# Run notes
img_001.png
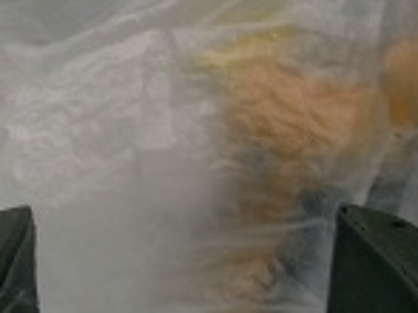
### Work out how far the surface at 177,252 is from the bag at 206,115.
1.5 inches.

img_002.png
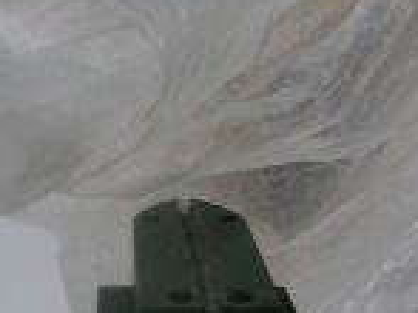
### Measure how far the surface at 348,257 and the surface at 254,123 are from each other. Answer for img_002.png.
1.4 inches.

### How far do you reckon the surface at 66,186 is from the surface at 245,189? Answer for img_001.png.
1.8 inches.

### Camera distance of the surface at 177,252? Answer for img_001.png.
6.6 inches.

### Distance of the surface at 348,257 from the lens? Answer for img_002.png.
5.5 inches.

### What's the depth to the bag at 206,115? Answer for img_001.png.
6.3 inches.

